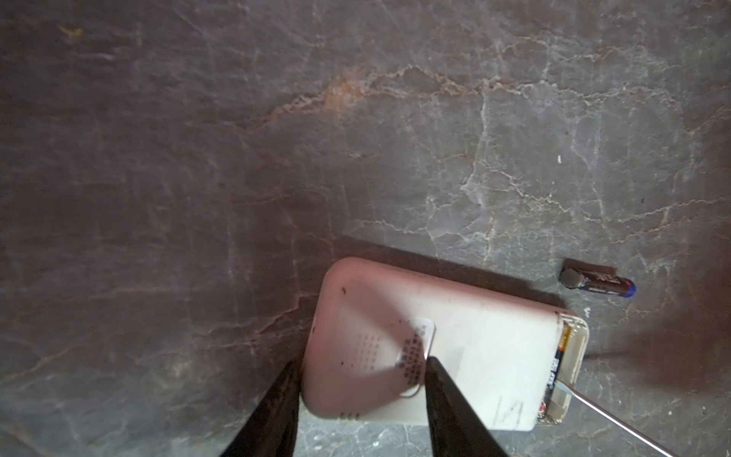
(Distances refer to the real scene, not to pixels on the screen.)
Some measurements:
(1) The point at (x=318, y=143) is how far from the point at (x=313, y=433)?
Solution: approx. 10.7 centimetres
(2) i need the depth for the point at (x=313, y=433)
Solution: approx. 10.4 centimetres
(3) Looking at this photo, what's the depth of the point at (x=471, y=137)?
Solution: approx. 11.1 centimetres
(4) Can you tell how far the point at (x=344, y=35) is from the camera?
Solution: approx. 9.3 centimetres
(5) How far away from the viewer does the point at (x=203, y=72) sit?
Solution: approx. 8.3 centimetres
(6) Where along the depth axis is the point at (x=318, y=143), counting from the camera?
Solution: approx. 9.4 centimetres
(7) Looking at this photo, what's the depth of the point at (x=149, y=190)?
Solution: approx. 8.2 centimetres
(8) If I'm looking through this camera, how far away is the point at (x=419, y=67)?
Solution: approx. 10.2 centimetres
